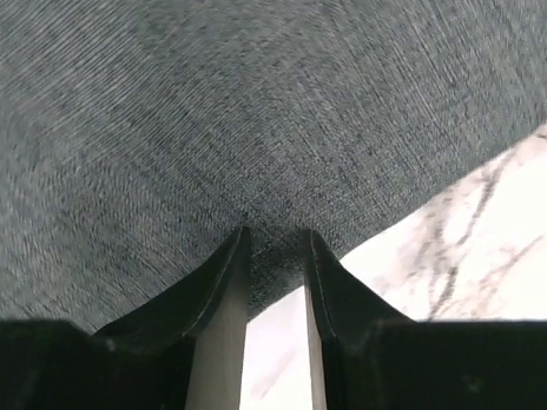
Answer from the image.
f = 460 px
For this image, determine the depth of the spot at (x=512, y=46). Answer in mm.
135mm
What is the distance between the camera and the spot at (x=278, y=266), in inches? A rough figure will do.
6in
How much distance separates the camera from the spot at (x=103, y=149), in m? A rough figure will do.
0.13m
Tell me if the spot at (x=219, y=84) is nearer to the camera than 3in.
no
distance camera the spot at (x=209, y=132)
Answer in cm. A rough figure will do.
13cm
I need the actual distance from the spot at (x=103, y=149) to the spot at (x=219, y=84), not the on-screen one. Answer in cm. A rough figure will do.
4cm
